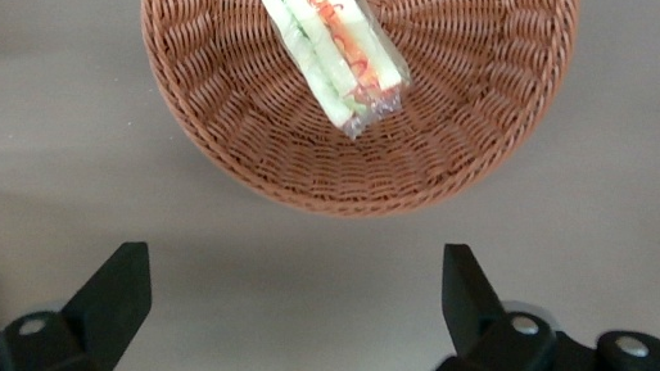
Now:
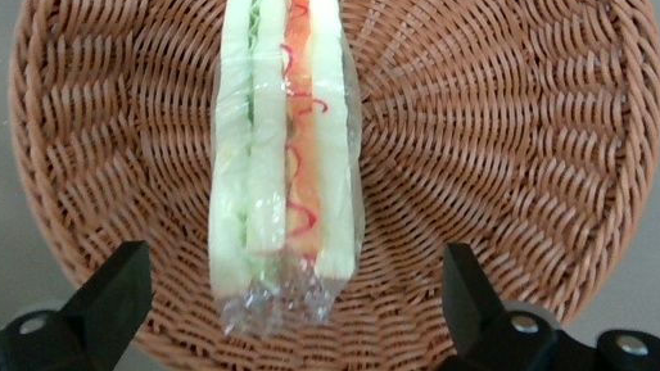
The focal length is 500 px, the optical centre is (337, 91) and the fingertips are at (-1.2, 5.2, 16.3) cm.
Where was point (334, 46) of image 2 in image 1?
out of view
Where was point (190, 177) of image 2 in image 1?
[295, 105]
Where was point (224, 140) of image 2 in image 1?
[298, 54]
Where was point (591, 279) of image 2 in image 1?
[549, 86]
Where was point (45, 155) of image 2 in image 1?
[208, 132]
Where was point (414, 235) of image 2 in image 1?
[430, 91]
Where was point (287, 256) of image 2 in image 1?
[362, 87]
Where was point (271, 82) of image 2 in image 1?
[305, 11]
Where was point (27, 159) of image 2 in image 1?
[200, 139]
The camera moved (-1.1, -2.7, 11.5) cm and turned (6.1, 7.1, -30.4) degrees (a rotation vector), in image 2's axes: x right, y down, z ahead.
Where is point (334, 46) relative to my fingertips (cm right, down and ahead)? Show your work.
Same point in image 1: out of view, so can't triangulate
Depth ≈ 18.4 cm
Right of the camera = (x − centre x) × depth ÷ focal length = (334 − 337) × 18.4 ÷ 500 = -0.1 cm
Down from the camera = (y − centre y) × depth ÷ focal length = (46 − 91) × 18.4 ÷ 500 = -1.7 cm
From the fingertips = (right, down, depth) − fingertips = (-0.1, -1.7, 18.4) − (-1.2, 5.2, 16.3) = (1.1, -6.9, 2.1) cm
Between the fingers? no
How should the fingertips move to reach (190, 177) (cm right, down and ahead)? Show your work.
Same point in image 1: (295, 105)
Lens distortion: small
Corrected for the turn = (295, 105) rotated by (-6.1, -7.1, 30.4) degrees = (219, 117)
Shift in y = 117 − 177 = -60 px
Pixels from centre = 117 − 91 = 26 px
Depth = (focal length × move down − pixels from centre × move ahead) ÷ shift = (500 × (-2.7) − 26 × 11.5) ÷ (-60) = (-1350 − 299) ÷ (-60) = -1649 ÷ (-60) = 27.5 cm
Right of the camera = (x − centre x) × depth ÷ focal length = (190 − 337) × 27.5 ÷ 500 = -8.1 cm
Down from the camera = (y − centre y) × depth ÷ focal length = (177 − 91) × 27.5 ÷ 500 = 4.7 cm
From the fingertips = (right, down, depth) − fingertips = (-8.1, 4.7, 27.5) − (-1.2, 5.2, 16.3) = (-6.9, -0.5, 11.2) cm
Between the fingers? no
